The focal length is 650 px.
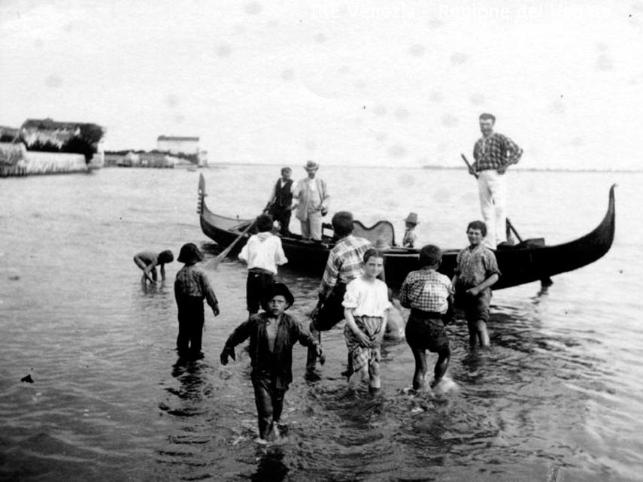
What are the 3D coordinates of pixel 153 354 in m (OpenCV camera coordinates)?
(-2.17, 1.46, 8.35)

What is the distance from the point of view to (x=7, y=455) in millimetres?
5358

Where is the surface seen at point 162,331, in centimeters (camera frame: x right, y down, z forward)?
(-237, 134, 963)

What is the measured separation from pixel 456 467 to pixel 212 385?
2955 mm

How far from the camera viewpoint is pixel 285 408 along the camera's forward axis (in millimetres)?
6414

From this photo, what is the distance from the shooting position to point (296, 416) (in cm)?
622

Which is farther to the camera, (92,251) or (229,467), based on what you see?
(92,251)

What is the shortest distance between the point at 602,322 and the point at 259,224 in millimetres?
7085

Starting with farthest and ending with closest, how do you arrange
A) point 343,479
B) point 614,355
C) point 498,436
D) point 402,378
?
point 614,355 > point 402,378 > point 498,436 > point 343,479

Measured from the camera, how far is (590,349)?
31.2 feet

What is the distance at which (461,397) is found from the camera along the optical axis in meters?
6.93

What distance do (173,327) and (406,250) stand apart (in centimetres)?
502

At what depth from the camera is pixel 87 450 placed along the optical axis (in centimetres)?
546

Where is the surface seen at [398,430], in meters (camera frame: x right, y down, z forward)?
(0.70, 1.72, 5.89)

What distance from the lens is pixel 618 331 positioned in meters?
10.9

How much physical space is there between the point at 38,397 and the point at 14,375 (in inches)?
34.8

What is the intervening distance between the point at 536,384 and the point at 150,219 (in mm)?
27449

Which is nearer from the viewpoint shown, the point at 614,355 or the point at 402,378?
the point at 402,378

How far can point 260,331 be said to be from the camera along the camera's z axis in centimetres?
509

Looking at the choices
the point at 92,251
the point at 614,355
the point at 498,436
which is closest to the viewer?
the point at 498,436

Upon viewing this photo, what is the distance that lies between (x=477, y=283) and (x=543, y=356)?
202 cm

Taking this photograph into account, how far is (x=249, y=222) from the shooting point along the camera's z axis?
18.2m
